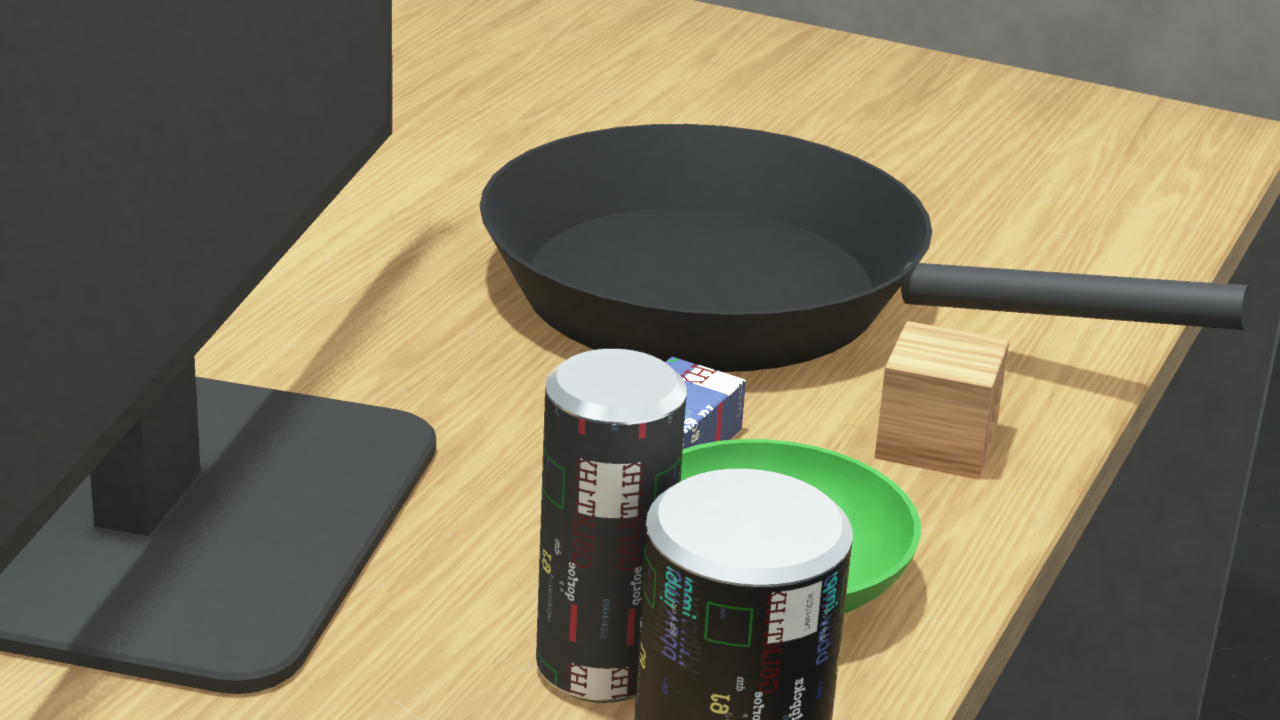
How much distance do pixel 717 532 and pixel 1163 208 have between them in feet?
2.064

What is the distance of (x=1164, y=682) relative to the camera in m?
1.678

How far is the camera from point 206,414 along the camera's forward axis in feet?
3.413

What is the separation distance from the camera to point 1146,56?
1.483 m

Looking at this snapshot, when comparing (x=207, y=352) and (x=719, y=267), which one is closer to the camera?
(x=207, y=352)

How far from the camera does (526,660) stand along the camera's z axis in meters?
0.901

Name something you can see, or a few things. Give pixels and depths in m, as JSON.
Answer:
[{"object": "can", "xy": [601, 513], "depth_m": 0.832}, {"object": "pan", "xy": [761, 250], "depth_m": 1.240}]

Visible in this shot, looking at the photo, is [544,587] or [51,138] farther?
[544,587]

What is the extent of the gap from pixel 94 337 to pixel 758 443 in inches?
12.07

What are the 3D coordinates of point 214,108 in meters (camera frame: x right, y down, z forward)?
(-0.175, -0.104, 0.921)

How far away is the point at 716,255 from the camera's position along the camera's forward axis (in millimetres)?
1232

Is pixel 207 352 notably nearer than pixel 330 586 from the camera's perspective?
No

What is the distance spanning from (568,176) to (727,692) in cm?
52.3

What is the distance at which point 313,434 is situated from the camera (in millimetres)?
1029

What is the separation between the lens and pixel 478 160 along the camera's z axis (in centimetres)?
134.1

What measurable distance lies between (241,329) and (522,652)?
30.9 centimetres

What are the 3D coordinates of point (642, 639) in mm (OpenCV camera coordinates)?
(1, 102, 814)

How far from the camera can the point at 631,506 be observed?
0.832m
